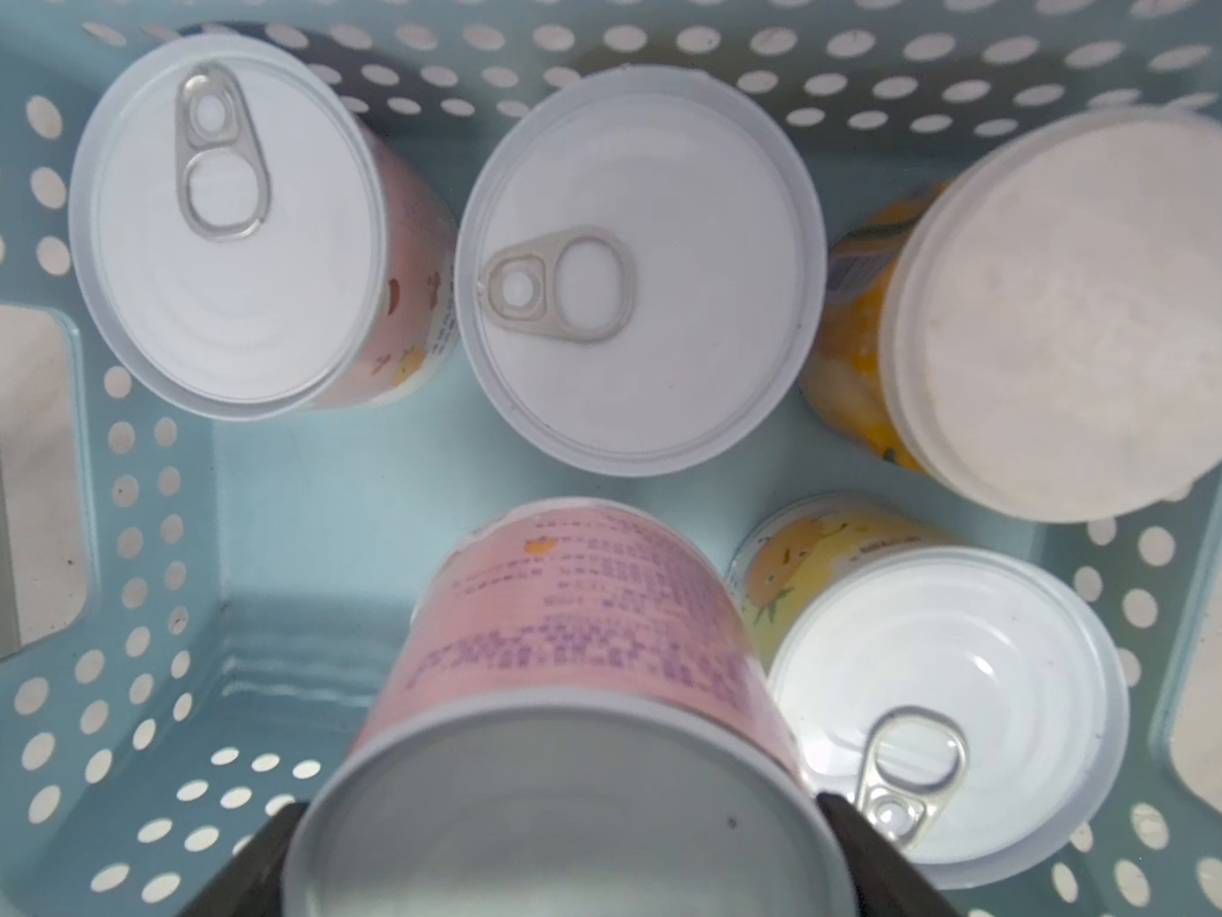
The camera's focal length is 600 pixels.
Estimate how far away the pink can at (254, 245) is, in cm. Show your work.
Physical span: about 7.6 cm
Edges: (133, 372), (367, 130)
Span in the image = sqrt((367 - 133)^2 + (372 - 130)^2) = 337 px
Distance from the camera = focal length * physical span / span in the image = 600 * 7.6 / 337 = 13.5 cm
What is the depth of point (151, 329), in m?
0.139
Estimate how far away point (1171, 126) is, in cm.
9.5
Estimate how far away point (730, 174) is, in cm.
11.6
